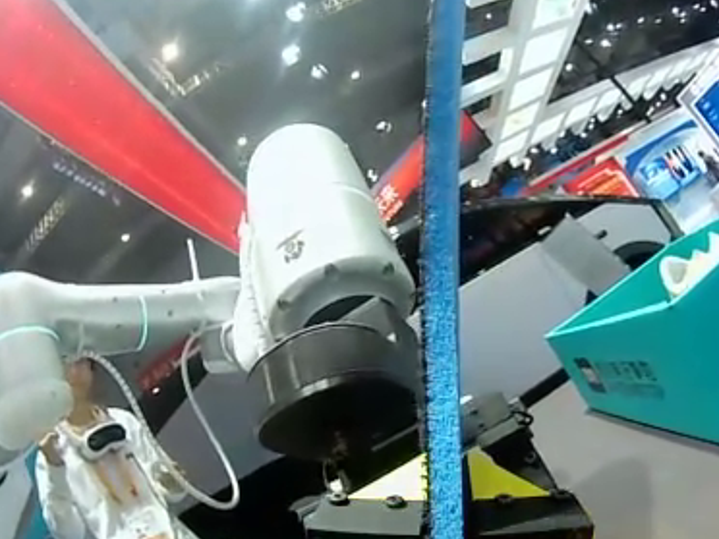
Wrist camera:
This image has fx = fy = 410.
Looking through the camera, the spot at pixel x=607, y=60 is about 6.0 m away.
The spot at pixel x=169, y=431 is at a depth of 2.8 m.
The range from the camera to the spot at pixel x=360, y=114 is 6.3 m.
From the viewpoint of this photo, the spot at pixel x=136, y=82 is 4.5 m away.
